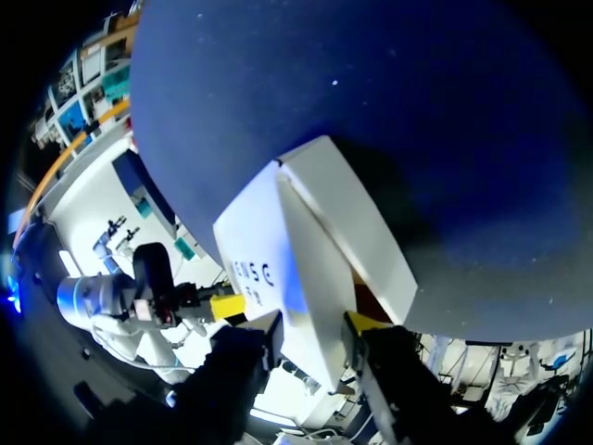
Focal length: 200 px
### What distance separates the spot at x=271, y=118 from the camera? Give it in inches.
4.6 inches

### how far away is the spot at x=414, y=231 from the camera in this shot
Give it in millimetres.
116 millimetres

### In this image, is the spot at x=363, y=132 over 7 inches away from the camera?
no

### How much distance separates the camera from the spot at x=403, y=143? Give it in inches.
3.3 inches

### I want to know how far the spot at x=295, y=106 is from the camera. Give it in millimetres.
100 millimetres

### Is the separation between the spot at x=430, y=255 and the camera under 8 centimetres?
no

